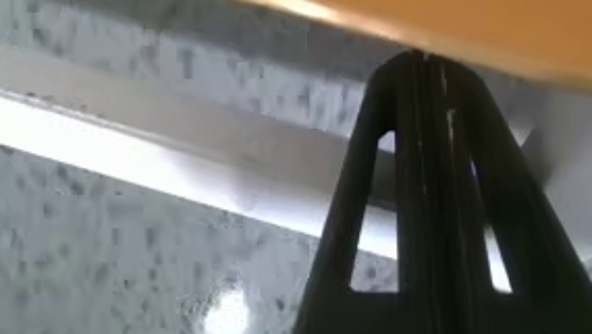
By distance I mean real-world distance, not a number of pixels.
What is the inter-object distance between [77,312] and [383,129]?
0.128 m

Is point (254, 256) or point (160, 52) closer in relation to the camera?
point (160, 52)

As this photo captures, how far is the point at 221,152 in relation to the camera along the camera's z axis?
121mm

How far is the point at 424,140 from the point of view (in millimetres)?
101

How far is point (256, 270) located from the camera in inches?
7.05

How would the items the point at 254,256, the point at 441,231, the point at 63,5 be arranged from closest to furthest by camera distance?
the point at 441,231, the point at 63,5, the point at 254,256

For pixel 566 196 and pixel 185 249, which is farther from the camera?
pixel 185 249

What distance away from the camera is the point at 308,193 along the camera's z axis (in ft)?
0.394

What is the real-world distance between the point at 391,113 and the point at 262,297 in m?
0.086

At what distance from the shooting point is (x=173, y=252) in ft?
0.597

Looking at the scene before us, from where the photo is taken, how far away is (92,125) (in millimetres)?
123

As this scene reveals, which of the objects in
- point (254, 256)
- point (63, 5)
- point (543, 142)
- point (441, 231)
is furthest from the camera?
point (254, 256)

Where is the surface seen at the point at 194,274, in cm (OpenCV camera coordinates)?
(-2.6, 2.8, 18.5)

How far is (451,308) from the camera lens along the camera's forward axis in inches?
3.13

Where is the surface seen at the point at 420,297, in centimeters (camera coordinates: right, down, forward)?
(1.5, 1.6, 8.1)

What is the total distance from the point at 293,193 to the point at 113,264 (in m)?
0.087

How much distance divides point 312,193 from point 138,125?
33 mm

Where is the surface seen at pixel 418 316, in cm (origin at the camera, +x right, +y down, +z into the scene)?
(1.5, 1.7, 8.0)

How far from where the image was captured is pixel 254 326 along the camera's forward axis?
191mm

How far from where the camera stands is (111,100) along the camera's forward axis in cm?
12.5

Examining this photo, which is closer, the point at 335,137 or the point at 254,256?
the point at 335,137

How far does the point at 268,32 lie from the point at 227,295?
0.079m
